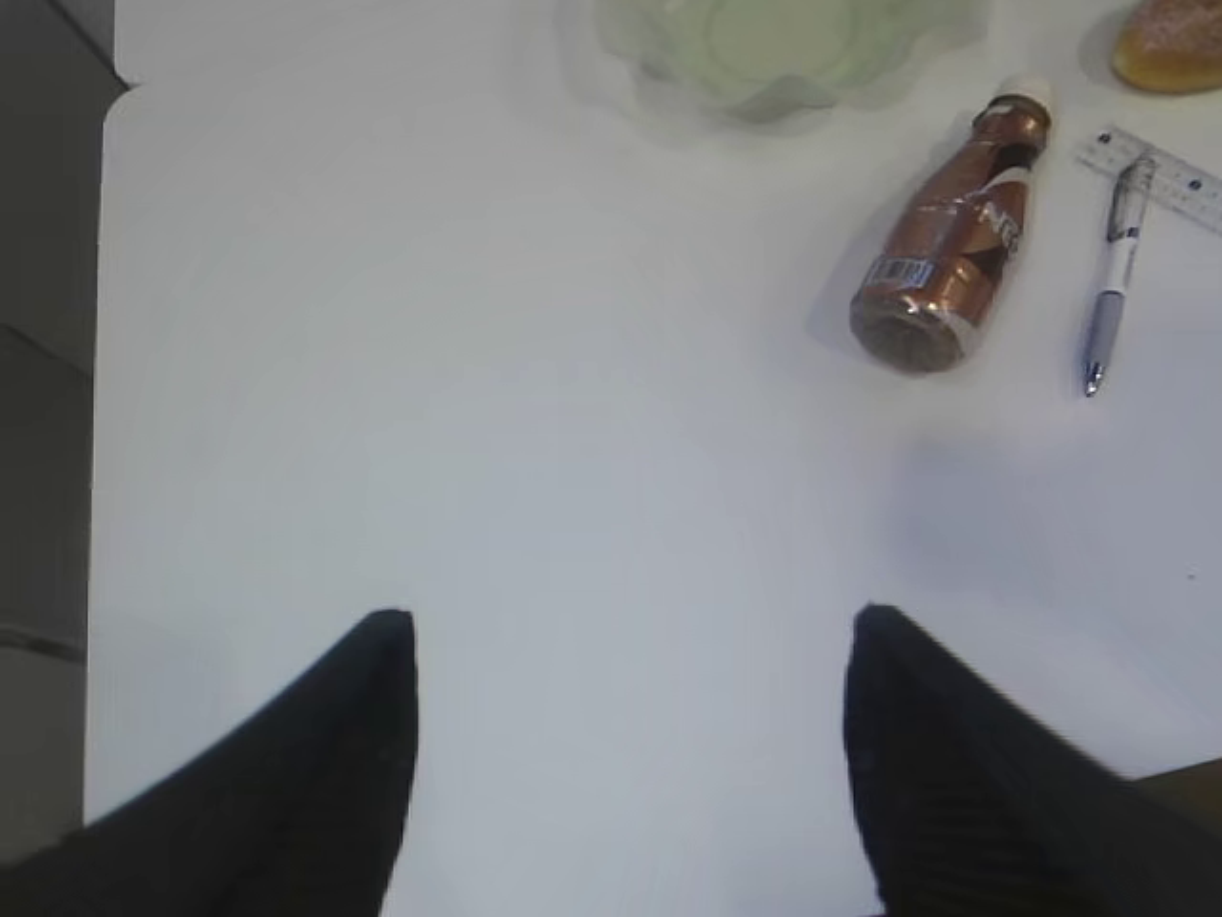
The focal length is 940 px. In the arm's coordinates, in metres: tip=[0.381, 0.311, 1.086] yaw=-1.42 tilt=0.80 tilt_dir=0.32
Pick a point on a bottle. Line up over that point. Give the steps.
Bottle: at (923, 304)
Spot straight below the gripper: (742, 796)
Gap right in the image ≈ 0.092 m
Gap up in the image ≈ 0.201 m
Image right, in the arm's axes = (cos(yaw), sin(yaw)) = (cos(-1.42), sin(-1.42)) = (0.150, -0.989)
Image up, in the arm's axes = (-sin(yaw), cos(yaw)) = (0.989, 0.150)
Move = gap right × image right + gap up × image up = 0.092 × (0.150, -0.989) + 0.201 × (0.989, 0.150) = (0.213, -0.061) m
New position = tip + move = (0.381, 0.311) + (0.213, -0.061) = (0.594, 0.250) m
Distance to move = √(0.213² + (-0.061)²) = 0.222 m
Lined up before moving (within 0.02 m)? 0.222 ≥ 0.02, so no
